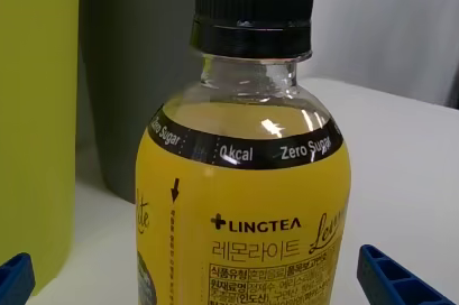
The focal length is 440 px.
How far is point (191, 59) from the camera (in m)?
0.321
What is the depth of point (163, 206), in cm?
11.2
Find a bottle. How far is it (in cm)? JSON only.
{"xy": [240, 200], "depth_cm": 10.2}
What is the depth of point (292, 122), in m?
0.108
